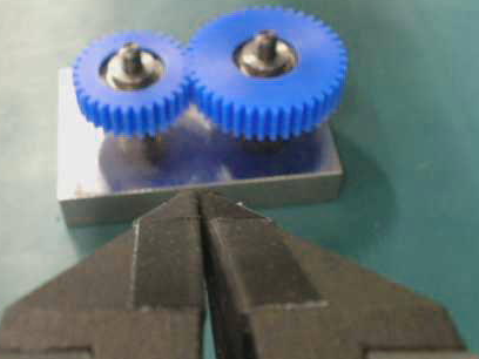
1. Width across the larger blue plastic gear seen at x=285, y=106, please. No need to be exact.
approx. 3 inches
